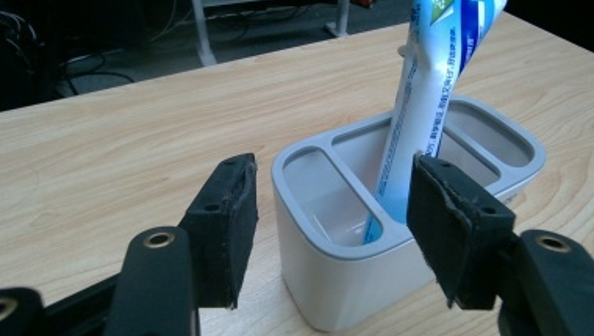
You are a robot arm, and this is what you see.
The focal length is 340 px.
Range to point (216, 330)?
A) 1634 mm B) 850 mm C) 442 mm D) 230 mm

D

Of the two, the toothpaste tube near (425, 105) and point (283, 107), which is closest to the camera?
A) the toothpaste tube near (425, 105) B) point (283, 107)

A

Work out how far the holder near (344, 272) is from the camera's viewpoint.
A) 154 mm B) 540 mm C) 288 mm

A

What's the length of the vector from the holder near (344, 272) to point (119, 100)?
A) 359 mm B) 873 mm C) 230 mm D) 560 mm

A

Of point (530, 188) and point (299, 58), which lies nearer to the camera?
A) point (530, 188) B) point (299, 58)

A

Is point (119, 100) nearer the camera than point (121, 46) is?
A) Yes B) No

A

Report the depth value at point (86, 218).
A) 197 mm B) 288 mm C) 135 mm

B

